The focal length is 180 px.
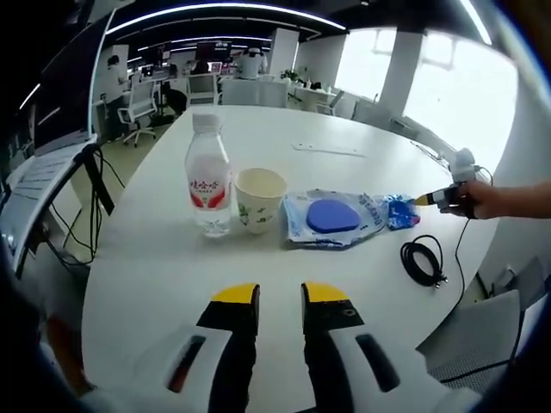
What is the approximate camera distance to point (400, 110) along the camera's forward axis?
2.197 metres

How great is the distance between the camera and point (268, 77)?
357.6cm

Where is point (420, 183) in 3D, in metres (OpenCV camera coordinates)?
(0.561, -0.087, 0.571)

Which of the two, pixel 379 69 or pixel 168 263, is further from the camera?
pixel 379 69

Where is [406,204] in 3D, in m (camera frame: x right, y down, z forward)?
(0.311, -0.003, 0.373)

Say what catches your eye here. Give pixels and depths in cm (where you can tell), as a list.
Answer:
- cup [261,199]: 22.3 cm
- bottle [207,176]: 18.5 cm
- blue pack [399,209]: 36.3 cm
- cable [424,258]
- pouch [331,218]: 31.6 cm

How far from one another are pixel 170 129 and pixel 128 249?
1.775 ft

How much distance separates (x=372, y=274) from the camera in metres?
0.249

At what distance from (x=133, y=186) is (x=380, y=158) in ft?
2.732

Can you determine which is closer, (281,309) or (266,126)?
(281,309)

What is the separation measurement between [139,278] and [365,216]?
1.329 feet

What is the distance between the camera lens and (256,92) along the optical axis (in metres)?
1.002

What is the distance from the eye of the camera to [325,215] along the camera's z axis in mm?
317

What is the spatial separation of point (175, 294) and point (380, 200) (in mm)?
435

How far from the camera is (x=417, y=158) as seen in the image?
2.861 feet

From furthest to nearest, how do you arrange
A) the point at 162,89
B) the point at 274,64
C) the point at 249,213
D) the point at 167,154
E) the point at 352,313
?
the point at 274,64 > the point at 162,89 > the point at 167,154 > the point at 249,213 > the point at 352,313

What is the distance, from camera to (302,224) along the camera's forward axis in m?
0.297

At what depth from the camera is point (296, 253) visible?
26.3 cm
